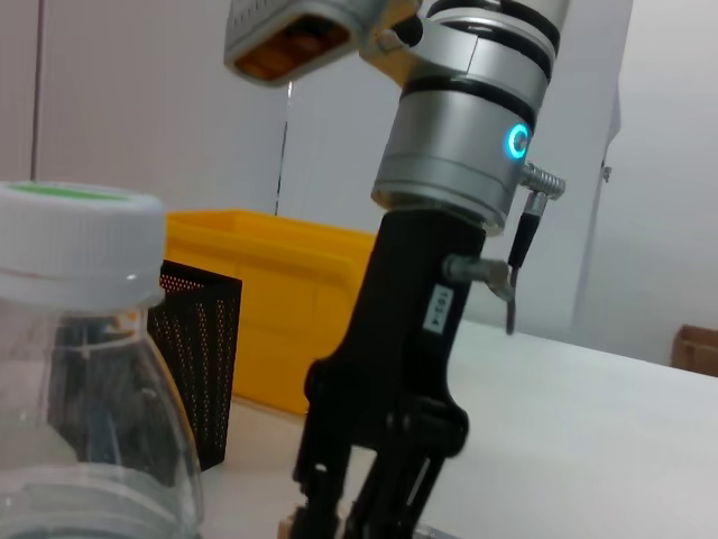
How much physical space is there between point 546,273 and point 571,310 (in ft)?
0.175

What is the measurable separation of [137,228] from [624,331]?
8.534 feet

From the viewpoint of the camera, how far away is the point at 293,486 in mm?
392

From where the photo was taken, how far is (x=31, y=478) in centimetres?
11.8

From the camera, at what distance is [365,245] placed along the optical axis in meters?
0.574

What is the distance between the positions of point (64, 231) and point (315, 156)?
80.7 centimetres

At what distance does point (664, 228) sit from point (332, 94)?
6.212ft

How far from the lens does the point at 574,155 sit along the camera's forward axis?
805 millimetres

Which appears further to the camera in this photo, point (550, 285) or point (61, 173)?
point (550, 285)

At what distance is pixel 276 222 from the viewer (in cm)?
61.0

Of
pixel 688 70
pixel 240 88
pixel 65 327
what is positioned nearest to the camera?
pixel 65 327

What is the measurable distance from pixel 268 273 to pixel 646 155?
2238 mm

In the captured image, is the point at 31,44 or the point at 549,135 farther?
the point at 549,135

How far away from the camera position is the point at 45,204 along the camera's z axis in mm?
111

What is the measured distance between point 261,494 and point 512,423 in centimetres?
23.0

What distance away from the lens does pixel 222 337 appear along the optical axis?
14.99 inches

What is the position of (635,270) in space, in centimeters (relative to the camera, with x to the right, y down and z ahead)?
(101.5, -1.0, 246.0)

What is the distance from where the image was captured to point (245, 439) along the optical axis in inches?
17.42

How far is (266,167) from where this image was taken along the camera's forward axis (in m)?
0.880

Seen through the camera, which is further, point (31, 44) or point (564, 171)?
point (564, 171)

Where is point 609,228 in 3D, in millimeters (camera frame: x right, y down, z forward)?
(925, -159, 2463)

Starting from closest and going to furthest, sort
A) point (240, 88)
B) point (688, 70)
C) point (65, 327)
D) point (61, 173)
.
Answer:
point (65, 327) → point (61, 173) → point (240, 88) → point (688, 70)

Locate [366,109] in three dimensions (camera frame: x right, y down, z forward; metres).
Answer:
(0.019, -0.209, 0.874)
